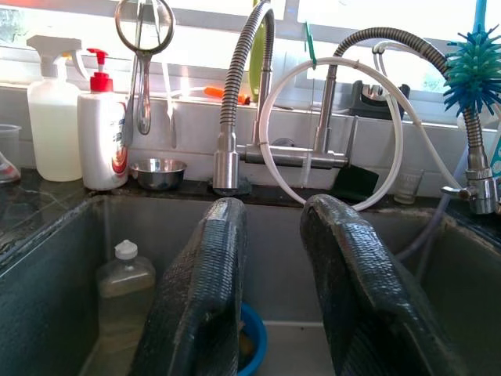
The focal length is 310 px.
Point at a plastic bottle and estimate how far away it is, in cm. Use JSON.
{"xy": [102, 109], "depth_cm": 41.5}
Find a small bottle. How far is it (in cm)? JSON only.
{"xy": [126, 280], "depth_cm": 42.6}
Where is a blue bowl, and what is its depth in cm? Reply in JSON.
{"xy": [254, 329], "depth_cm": 46.4}
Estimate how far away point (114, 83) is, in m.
0.448
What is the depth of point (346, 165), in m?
0.479
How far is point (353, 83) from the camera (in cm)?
54.2
